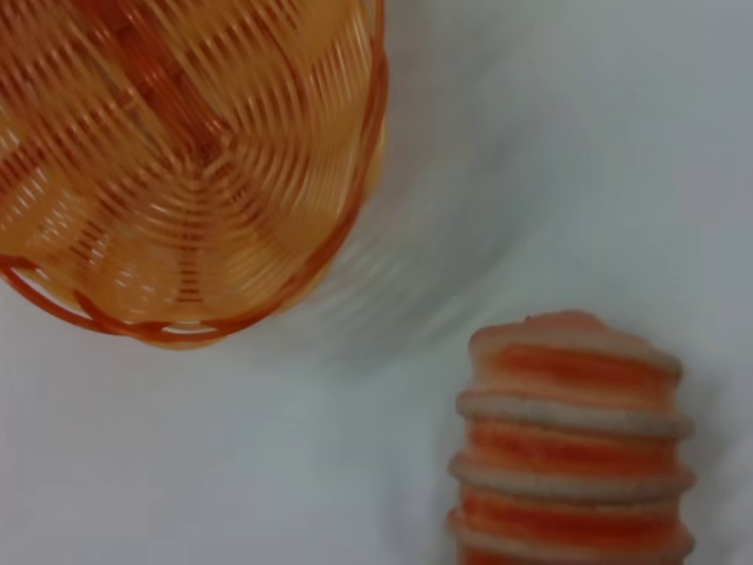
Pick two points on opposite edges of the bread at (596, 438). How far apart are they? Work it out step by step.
Physical size ≈ 5.2 cm
Edges: (465, 438), (685, 438)
Size in pixels = 685 - 465 = 220 px
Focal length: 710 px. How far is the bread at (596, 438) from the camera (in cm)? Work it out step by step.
Depth = focal length × physical size / size in pixels = 710 × 5.2 / 220 = 16.8 cm
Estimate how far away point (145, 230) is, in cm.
19.3
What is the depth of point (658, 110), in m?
0.206
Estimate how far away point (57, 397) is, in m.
0.210
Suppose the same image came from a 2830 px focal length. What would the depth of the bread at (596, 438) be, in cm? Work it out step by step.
Depth = focal length × physical size / size in pixels = 2830 × 5.2 / 220 = 66.9 cm
